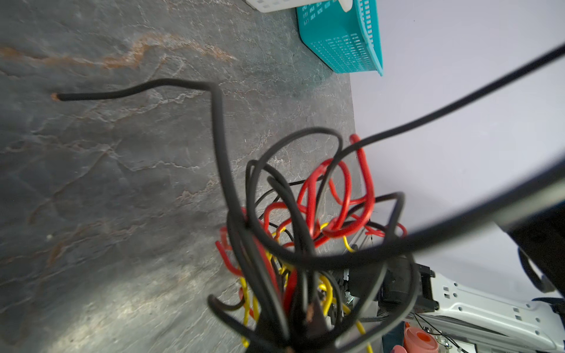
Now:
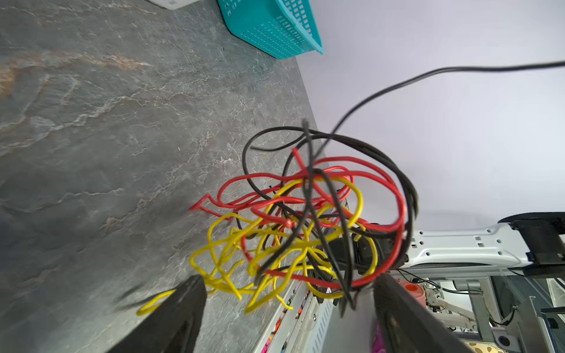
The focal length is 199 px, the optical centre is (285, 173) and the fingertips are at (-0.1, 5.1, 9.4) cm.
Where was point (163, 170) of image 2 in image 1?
[230, 157]
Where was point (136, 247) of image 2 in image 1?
[199, 224]
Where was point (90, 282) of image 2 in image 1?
[162, 246]
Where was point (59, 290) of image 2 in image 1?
[140, 246]
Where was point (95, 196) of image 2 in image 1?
[178, 168]
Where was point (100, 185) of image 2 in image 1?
[183, 160]
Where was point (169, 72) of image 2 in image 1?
[250, 69]
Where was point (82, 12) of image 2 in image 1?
[197, 5]
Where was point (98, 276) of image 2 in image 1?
[168, 241]
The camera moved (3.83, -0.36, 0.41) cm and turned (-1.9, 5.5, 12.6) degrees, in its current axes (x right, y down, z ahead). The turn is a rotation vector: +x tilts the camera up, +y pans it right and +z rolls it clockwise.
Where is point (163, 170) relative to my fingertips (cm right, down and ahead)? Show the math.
Same point in image 1: (230, 157)
Lens distortion: small
Corrected for the turn = (230, 157) rotated by (1.9, -5.5, -12.6) degrees = (206, 165)
Parallax in x = 206 - 163 = 43 px
Pixels from centre = 206 - 285 = -79 px
Depth = (focal length * move right - pixels from centre * move ahead) / parallax = (199 * 3.83 - (-79) * 0.41) / 43 = (762.17 - (-32.39)) / 43 = 794.56 / 43 = 18.5 cm
Right of the camera = (x - centre x) * depth / focal length = (163 - 285) * 18.5 / 199 = -11.3 cm
Down from the camera = (y - centre y) * depth / focal length = (170 - 173) * 18.5 / 199 = -0.3 cm
From the fingertips = (right, down, depth) - fingertips = (-11.3, -0.3, 18.5) - (-0.1, 5.1, 9.4) = (-11.2, -5.4, 9.1) cm
Between the fingers? no
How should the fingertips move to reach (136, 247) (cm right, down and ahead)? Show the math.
Same point in image 1: (199, 224)
Lens distortion: small
Corrected for the turn = (199, 224) rotated by (1.9, -5.5, -12.6) degrees = (190, 239)
Parallax in x = 190 - 136 = 54 px
Pixels from centre = 190 - 285 = -95 px
Depth = (focal length * move right - pixels from centre * move ahead) / parallax = (199 * 3.83 - (-95) * 0.41) / 54 = (762.17 - (-38.95)) / 54 = 801.12 / 54 = 14.8 cm
Right of the camera: about -11.1 cm
Down from the camera: about 5.1 cm
From the fingertips = (right, down, depth) - fingertips = (-11.1, 5.1, 14.8) - (-0.1, 5.1, 9.4) = (-11.0, 0.0, 5.4) cm
Between the fingers? no
